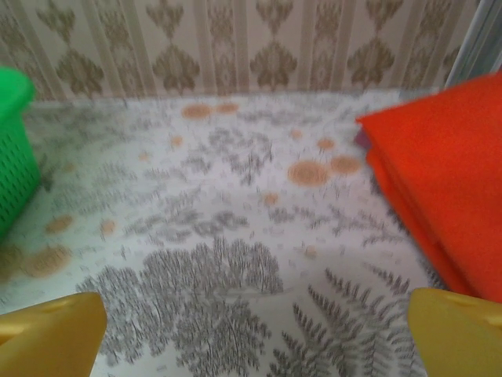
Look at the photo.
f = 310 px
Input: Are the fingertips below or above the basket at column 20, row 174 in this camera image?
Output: below
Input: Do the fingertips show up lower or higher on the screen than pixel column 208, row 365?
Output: higher
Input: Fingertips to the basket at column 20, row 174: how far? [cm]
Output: 27.8
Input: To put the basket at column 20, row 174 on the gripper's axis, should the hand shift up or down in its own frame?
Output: down
